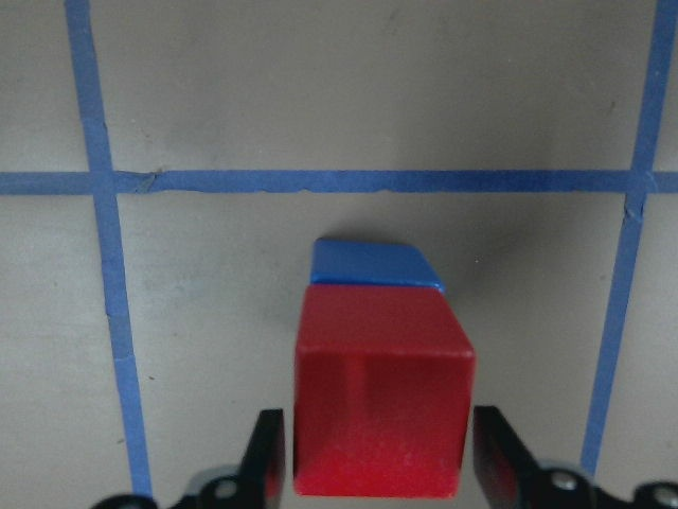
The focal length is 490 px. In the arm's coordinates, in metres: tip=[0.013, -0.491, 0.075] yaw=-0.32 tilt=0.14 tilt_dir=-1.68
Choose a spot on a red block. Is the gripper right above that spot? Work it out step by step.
Red block: at (387, 355)
Where the gripper would land: (378, 435)
Offset right in the image ≈ 0.000 m
Offset up in the image ≈ 0.038 m
Image right, in the arm's axes = (cos(yaw), sin(yaw)) = (cos(-0.32), sin(-0.32)) = (0.949, -0.315)
Image up, in the arm's axes = (-sin(yaw), cos(yaw)) = (0.315, 0.949)
Move = offset right × image right + offset up × image up = 0.000 × (0.949, -0.315) + 0.038 × (0.315, 0.949) = (0.012, 0.036) m
Goal = tip + move = (0.013, -0.491) + (0.012, 0.036) = (0.025, -0.455) m
Length of the move = √(0.012² + 0.036²) = 0.038 m
Lined up (within 0.02 m)? 0.038 ≥ 0.02, so no
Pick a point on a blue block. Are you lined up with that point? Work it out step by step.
Blue block: at (342, 262)
Where the gripper would land: (378, 435)
Offset right in the image ≈ -0.009 m
Offset up in the image ≈ 0.047 m
Image right, in the arm's axes = (cos(yaw), sin(yaw)) = (cos(-0.32), sin(-0.32)) = (0.949, -0.315)
Image up, in the arm's axes = (-sin(yaw), cos(yaw)) = (0.315, 0.949)
Move = offset right × image right + offset up × image up = -0.009 × (0.949, -0.315) + 0.047 × (0.315, 0.949) = (0.006, 0.047) m
Goal = tip + move = (0.013, -0.491) + (0.006, 0.047) = (0.019, -0.444) m
Length of the move = √(0.006² + 0.047²) = 0.047 m
Lined up (within 0.02 m)? 0.047 ≥ 0.02, so no
